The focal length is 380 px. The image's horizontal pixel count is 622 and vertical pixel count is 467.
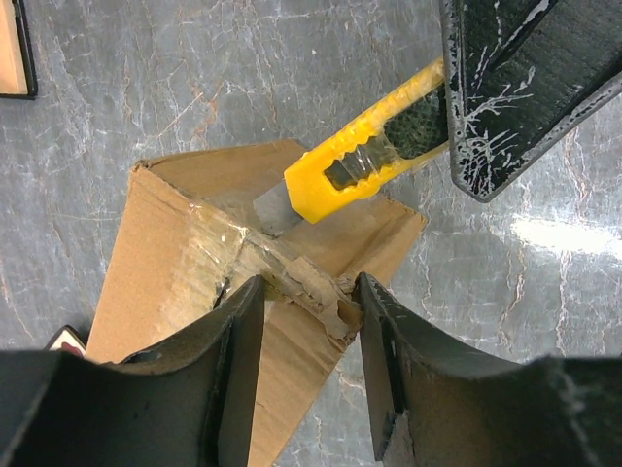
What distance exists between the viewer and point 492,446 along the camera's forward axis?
1.68 inches

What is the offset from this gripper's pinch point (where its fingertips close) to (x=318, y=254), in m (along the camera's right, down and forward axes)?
(0.002, -0.011, 0.005)

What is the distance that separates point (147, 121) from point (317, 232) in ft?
0.718

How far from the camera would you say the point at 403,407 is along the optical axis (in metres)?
0.073

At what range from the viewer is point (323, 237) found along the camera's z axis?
16.7cm

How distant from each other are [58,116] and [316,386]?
34.8cm

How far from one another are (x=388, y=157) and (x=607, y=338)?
0.214m

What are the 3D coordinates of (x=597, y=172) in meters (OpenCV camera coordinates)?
(0.158, -0.035, 0.212)

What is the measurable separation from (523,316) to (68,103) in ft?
1.324

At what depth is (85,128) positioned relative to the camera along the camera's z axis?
1.102 ft

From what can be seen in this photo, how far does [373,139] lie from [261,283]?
0.062 meters

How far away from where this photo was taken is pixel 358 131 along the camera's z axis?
11.7 centimetres

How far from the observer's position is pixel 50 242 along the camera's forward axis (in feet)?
1.290

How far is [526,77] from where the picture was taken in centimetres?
8.6

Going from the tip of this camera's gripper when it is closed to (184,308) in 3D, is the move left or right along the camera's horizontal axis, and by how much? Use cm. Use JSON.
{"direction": "left", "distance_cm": 5.4}

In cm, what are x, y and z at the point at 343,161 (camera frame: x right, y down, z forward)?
(0.9, -2.4, 12.3)

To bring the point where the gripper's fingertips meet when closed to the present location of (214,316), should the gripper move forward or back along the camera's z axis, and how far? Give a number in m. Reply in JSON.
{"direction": "back", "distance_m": 0.049}

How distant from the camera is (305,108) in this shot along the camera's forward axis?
26.1cm

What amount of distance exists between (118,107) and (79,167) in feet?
0.254

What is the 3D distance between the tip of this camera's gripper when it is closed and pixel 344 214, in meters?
0.059

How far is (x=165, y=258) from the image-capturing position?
156 mm

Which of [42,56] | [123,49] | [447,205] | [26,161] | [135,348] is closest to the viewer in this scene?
[135,348]

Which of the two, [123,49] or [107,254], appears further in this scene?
[107,254]

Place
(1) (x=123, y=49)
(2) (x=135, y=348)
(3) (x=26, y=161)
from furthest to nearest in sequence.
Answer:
(3) (x=26, y=161) > (1) (x=123, y=49) > (2) (x=135, y=348)

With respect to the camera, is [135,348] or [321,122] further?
[321,122]

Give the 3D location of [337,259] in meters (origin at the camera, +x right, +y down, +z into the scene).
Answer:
(0.009, 0.010, 0.158)

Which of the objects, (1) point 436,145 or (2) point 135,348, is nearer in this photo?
(1) point 436,145
